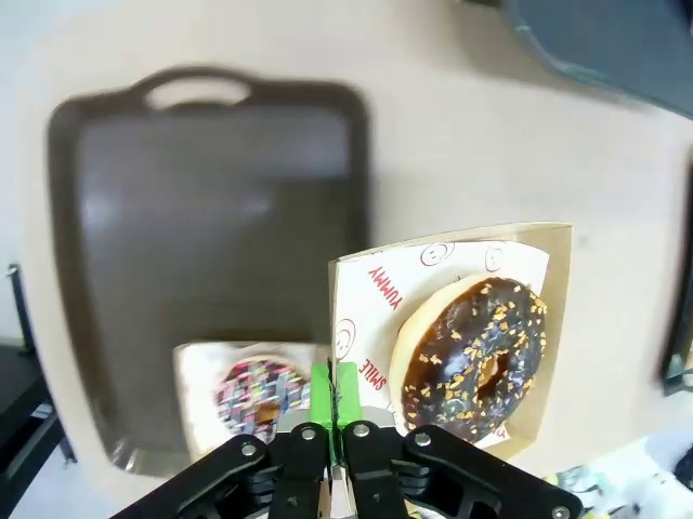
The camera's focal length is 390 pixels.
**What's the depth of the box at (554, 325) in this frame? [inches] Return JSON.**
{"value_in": 7.7}

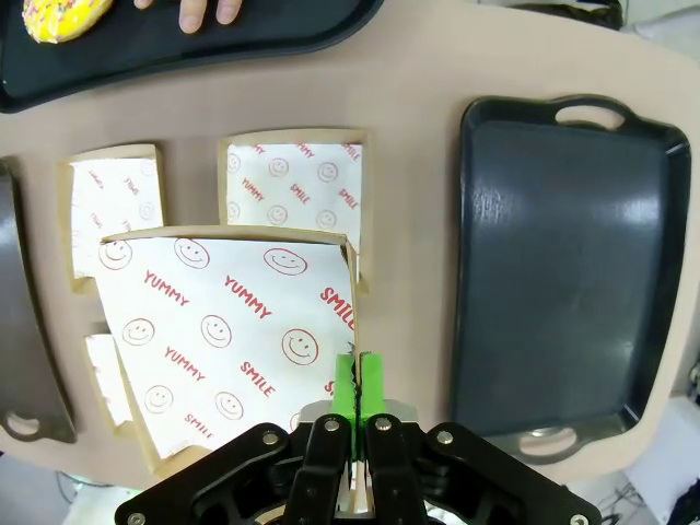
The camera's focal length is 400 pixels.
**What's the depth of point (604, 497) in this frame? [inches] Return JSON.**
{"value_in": 65.6}

